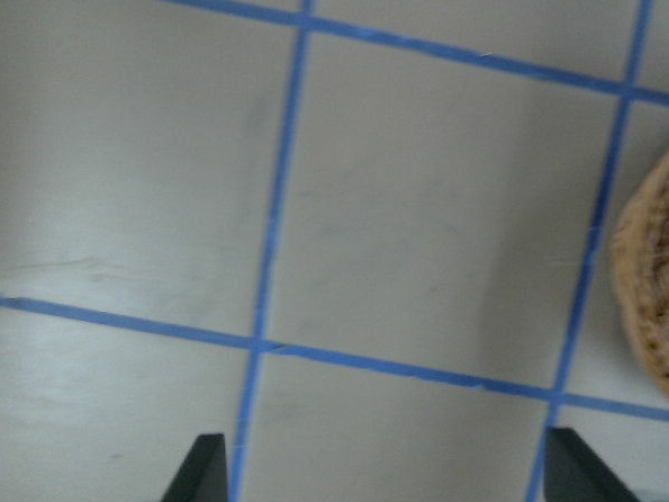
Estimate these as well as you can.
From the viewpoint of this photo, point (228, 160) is 375 millimetres away.
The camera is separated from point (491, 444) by 411 millimetres.
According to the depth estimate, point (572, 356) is 401 millimetres from the camera.
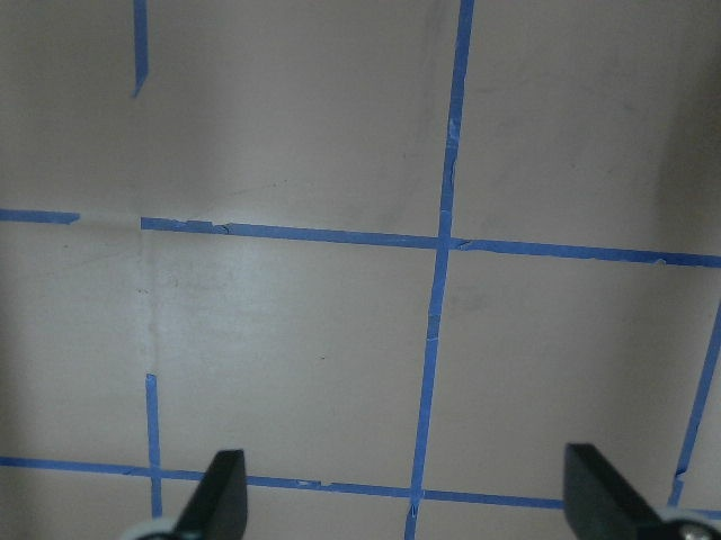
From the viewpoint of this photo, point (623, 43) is 383 millimetres away.
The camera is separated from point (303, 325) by 448 millimetres.
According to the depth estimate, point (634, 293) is 431 millimetres from the camera.
